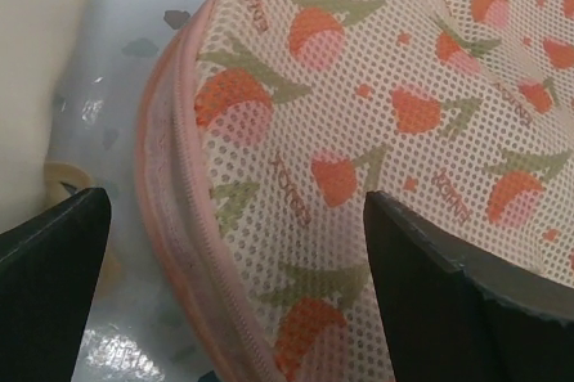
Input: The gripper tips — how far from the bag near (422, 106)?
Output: 81mm.
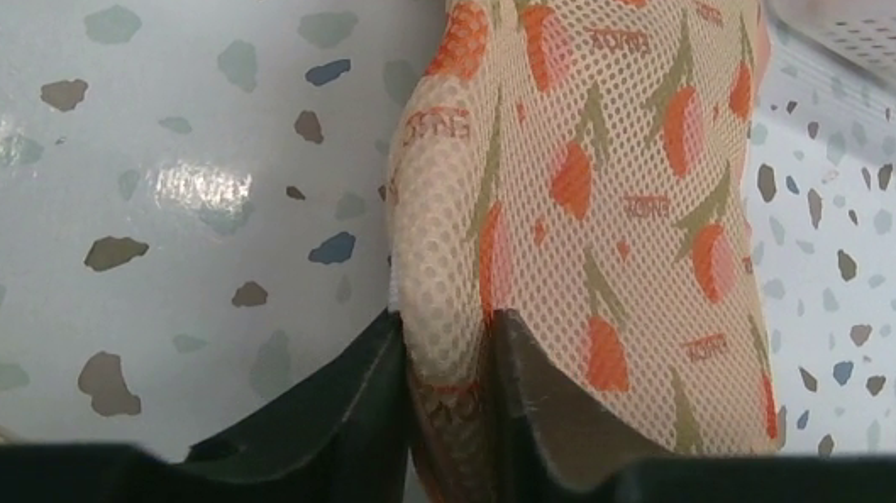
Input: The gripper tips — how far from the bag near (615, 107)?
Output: 94mm.
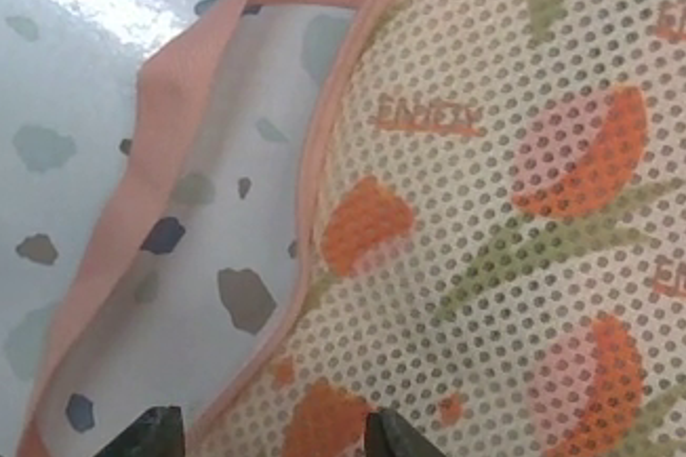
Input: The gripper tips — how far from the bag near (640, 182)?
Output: 84mm.
